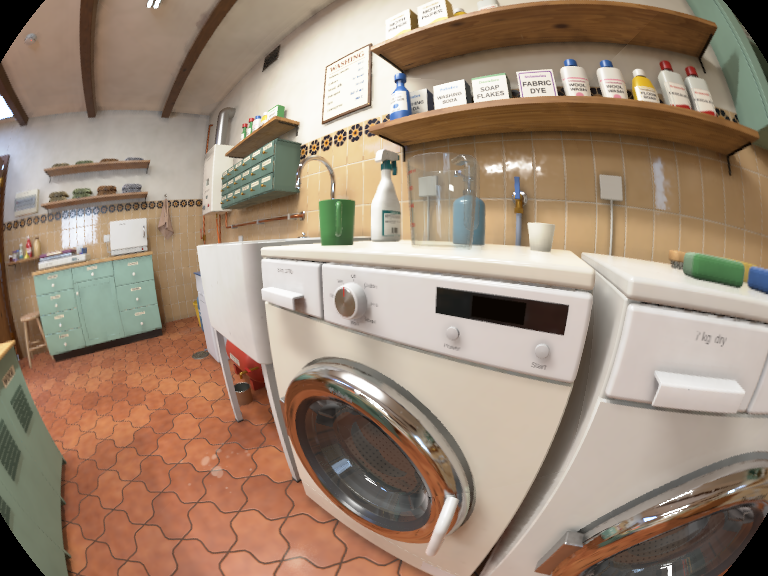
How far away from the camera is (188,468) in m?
0.72

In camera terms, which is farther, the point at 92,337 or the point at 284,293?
the point at 92,337

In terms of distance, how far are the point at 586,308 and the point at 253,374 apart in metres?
1.53

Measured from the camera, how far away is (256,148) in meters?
1.61

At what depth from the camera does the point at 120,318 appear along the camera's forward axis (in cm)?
160.0

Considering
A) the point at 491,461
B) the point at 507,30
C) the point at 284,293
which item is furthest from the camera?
the point at 507,30

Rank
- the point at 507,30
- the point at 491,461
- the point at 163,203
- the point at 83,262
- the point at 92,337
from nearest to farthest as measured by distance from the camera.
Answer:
1. the point at 491,461
2. the point at 507,30
3. the point at 83,262
4. the point at 92,337
5. the point at 163,203

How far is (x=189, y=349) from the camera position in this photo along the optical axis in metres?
1.81

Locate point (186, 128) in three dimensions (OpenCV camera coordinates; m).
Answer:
(-2.343, -1.892, 2.171)

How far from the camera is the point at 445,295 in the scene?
0.30m

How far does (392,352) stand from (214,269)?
722 millimetres

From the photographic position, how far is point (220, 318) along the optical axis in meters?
0.84

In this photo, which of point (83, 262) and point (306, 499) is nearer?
point (306, 499)

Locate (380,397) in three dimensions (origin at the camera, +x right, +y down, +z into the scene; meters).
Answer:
(-0.005, 0.152, 0.352)

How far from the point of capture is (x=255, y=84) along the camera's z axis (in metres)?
1.61

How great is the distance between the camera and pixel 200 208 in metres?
2.58

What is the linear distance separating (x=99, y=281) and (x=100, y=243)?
2.115 feet

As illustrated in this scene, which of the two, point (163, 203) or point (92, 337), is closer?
point (92, 337)

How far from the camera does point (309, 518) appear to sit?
631 mm

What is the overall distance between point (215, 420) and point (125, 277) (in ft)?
5.79

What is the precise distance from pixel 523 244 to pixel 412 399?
63.2 cm

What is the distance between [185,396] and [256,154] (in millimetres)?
1494

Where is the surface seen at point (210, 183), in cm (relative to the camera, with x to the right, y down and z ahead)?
(-146.4, -88.2, 181.6)
